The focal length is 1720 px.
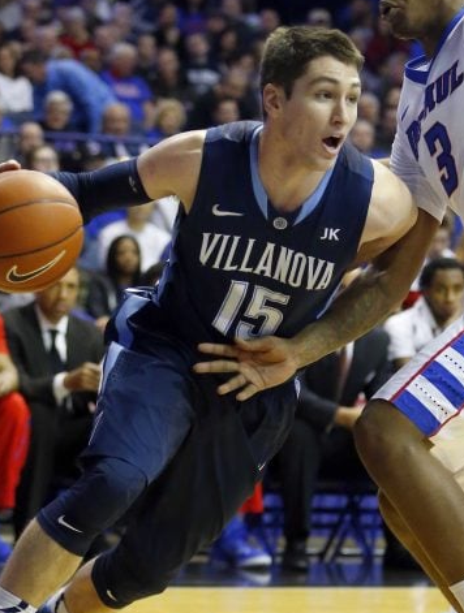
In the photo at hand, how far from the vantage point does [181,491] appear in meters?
4.12

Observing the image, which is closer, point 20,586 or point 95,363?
point 20,586

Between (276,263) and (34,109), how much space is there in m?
8.92

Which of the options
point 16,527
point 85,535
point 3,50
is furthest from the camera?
point 3,50

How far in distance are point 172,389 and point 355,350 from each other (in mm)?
4425

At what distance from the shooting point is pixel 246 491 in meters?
4.22

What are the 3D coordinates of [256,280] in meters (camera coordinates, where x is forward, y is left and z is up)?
(4.09, -0.06, 0.06)

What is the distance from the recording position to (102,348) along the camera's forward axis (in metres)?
8.21

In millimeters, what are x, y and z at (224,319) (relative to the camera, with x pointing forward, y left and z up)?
(4112, 17, -31)

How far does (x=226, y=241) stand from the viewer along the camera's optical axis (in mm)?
4065

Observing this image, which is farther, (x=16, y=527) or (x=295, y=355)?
(x=16, y=527)

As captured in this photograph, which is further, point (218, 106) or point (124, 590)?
point (218, 106)

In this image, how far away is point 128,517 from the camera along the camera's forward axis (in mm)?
4231

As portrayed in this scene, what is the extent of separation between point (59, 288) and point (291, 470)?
1.38m

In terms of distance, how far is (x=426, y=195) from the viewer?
4.30 m

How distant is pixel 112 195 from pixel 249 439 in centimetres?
67

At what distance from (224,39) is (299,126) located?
11.8 m

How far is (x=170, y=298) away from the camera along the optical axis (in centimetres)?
418

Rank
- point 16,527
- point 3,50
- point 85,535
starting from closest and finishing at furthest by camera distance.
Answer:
point 85,535 < point 16,527 < point 3,50

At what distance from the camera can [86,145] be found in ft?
39.5

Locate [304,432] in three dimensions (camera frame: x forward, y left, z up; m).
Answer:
(8.07, -0.34, -0.59)

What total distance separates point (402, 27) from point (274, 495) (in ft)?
16.0

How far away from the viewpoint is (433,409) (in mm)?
3811
